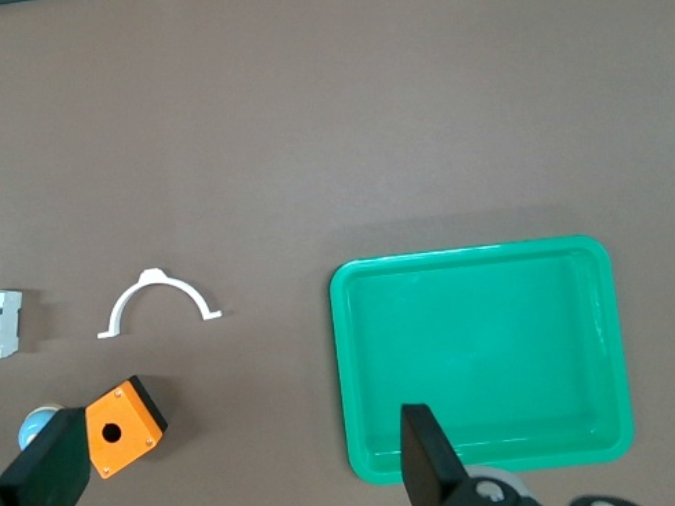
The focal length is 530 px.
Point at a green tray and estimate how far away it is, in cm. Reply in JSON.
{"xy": [501, 336], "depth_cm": 64.8}
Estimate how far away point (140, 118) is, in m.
0.673
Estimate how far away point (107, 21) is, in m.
0.681
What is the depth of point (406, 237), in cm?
65.8
